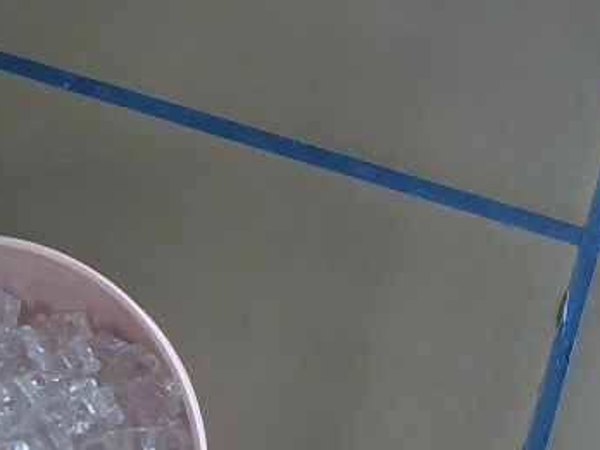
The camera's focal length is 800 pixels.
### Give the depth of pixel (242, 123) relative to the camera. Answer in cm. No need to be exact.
42

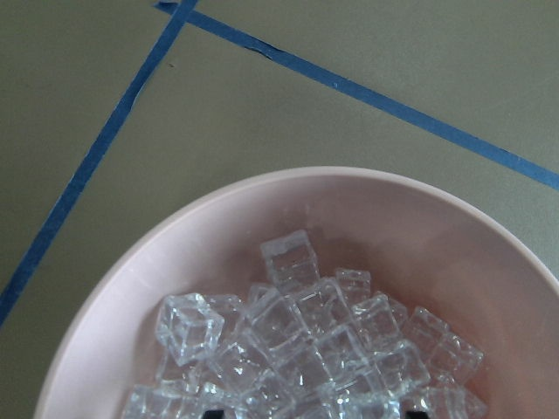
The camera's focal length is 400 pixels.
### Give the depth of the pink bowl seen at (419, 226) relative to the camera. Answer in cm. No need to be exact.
17

